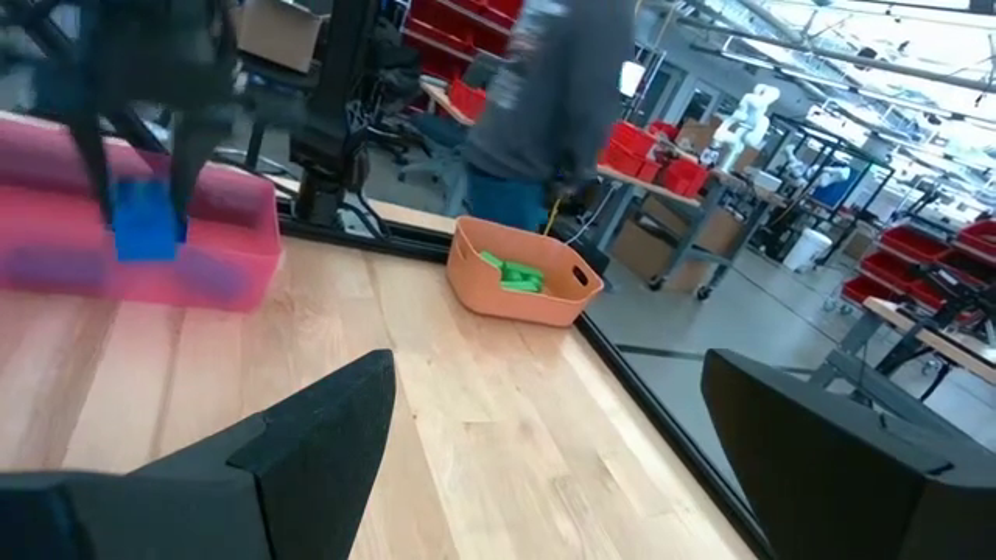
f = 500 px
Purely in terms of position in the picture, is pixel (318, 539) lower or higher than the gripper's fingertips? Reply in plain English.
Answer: Pixel (318, 539) is lower in the picture.
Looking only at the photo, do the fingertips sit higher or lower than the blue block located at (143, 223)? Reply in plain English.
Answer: The fingertips are lower in the photo.
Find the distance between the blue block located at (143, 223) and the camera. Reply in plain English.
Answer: Approximately 13.0 in.
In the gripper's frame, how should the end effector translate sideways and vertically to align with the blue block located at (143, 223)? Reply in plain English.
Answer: Move 9.8 in to the left and 1.0 in down.
